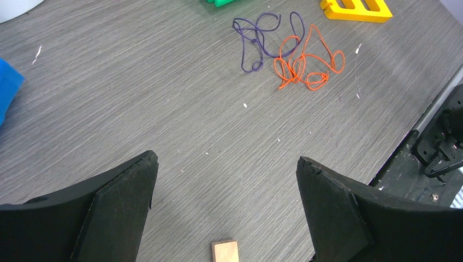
> The blue plastic bin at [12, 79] within 13 cm of the fingers' ends? Yes or no?
no
